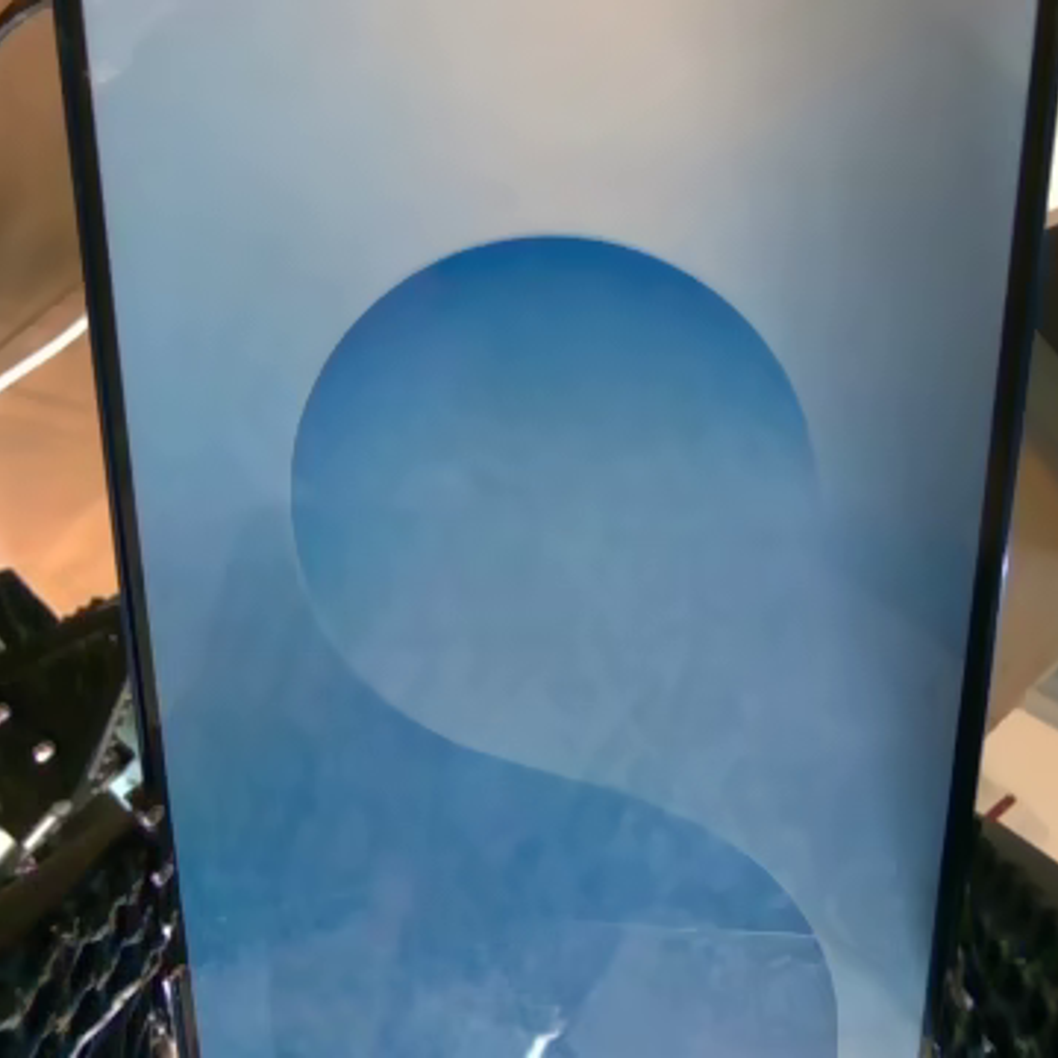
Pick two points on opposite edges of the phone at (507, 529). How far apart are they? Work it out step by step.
Actual size ≈ 7.7 cm
Endpoints: (119, 529), (1003, 529)
Apparent size = 1003 - 119 = 884 px
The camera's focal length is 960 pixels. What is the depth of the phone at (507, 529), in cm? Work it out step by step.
Distance = focal length · actual size / apparent size = 960 · 7.7 / 884 = 8.4 cm
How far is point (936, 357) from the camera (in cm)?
7.9
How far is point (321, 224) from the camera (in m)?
0.077
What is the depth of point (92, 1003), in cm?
7.9
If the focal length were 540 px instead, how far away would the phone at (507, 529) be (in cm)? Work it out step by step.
Distance = focal length · actual size / apparent size = 540 · 7.7 / 884 = 4.7 cm
